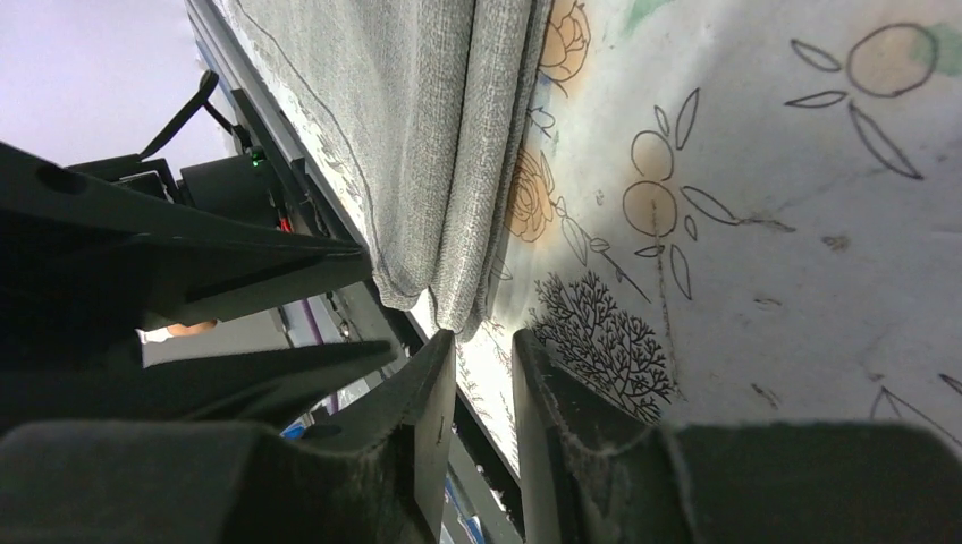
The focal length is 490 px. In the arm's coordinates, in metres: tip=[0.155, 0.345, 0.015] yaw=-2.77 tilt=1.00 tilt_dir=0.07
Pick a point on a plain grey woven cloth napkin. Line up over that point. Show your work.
Plain grey woven cloth napkin: at (419, 76)
Spot straight below the gripper: (512, 324)
Offset right in the picture ≈ -0.019 m
Offset up in the picture ≈ 0.073 m
Picture right, in the arm's axes = (cos(yaw), sin(yaw)) = (cos(-2.77), sin(-2.77)) = (-0.932, -0.363)
Picture up, in the arm's axes = (-sin(yaw), cos(yaw)) = (0.363, -0.932)
Move = offset right × picture right + offset up × picture up = -0.019 × (-0.932, -0.363) + 0.073 × (0.363, -0.932) = (0.044, -0.061) m
Goal = tip + move = (0.155, 0.345) + (0.044, -0.061) = (0.199, 0.284) m
Distance to move = √(0.044² + (-0.061)²) = 0.075 m
Lined up to begin with (within 0.02 m)? 0.075 ≥ 0.02, so no
